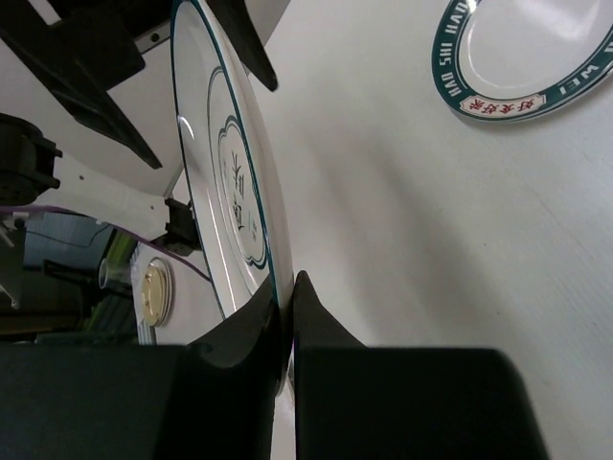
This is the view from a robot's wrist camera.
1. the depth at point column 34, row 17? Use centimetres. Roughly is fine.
~18 centimetres
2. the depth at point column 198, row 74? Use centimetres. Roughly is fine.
~18 centimetres
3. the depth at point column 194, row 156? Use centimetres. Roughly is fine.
~24 centimetres
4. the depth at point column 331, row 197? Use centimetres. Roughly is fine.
~53 centimetres
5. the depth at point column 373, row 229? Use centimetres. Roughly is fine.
~46 centimetres
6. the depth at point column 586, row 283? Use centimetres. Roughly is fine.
~29 centimetres
